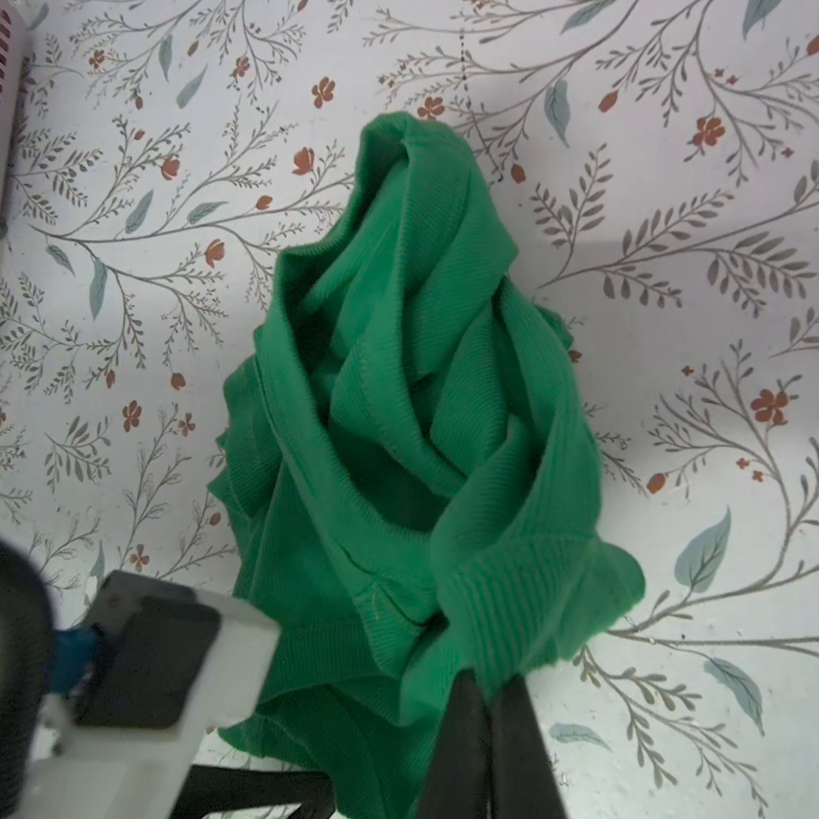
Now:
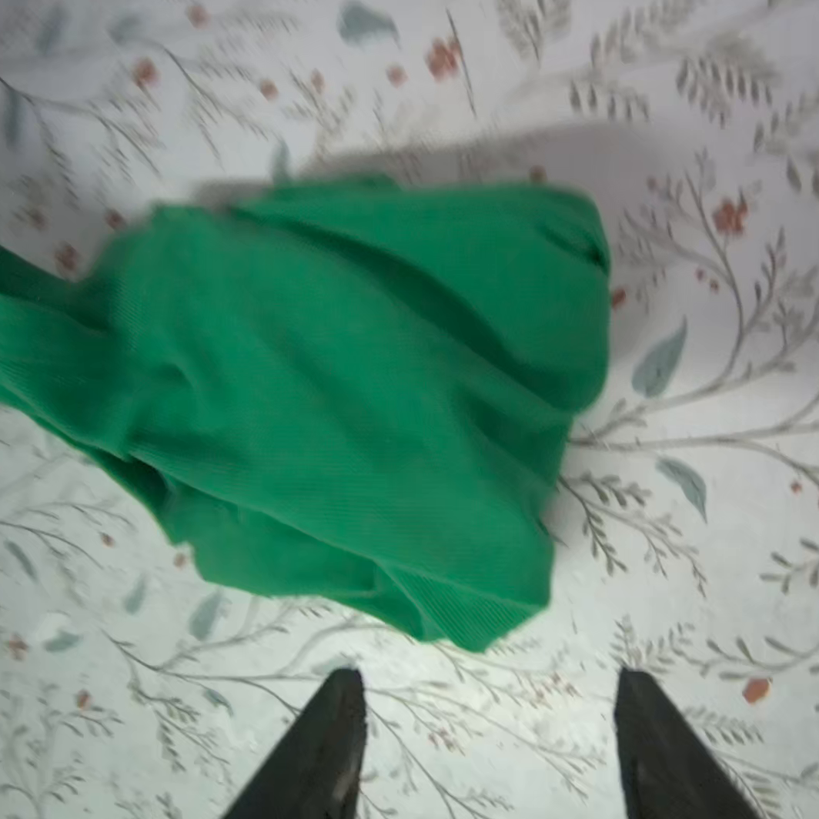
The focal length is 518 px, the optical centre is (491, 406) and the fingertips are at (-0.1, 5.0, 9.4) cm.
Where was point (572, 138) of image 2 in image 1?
[607, 323]
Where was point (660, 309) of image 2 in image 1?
[701, 497]
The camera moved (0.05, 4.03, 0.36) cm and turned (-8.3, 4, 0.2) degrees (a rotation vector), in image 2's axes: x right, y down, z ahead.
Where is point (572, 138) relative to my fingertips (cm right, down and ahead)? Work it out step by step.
Match in image 1: (607, 323)
Lens distortion: small, but non-square pixels can throw off triangulation
Estimated depth ≈ 22.1 cm
Right of the camera ≈ 3.5 cm
Down from the camera ≈ -10.8 cm
From the fingertips = (right, down, depth) - fingertips = (3.5, -10.8, 22.1) - (-0.1, 5.0, 9.4) = (3.6, -15.8, 12.7) cm
If I closed now, would that point be between the fingertips? no
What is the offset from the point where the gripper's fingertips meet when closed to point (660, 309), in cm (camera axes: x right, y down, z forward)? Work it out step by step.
Match in image 1: (701, 497)
Lens distortion: small, but non-square pixels can throw off triangulation
Estimated depth ≈ 21.1 cm
Right of the camera ≈ 6.9 cm
Down from the camera ≈ -3.7 cm
From the fingertips = (right, down, depth) - fingertips = (6.9, -3.7, 21.1) - (-0.1, 5.0, 9.4) = (7.0, -8.7, 11.7) cm
If I closed now, would that point be between the fingertips? no
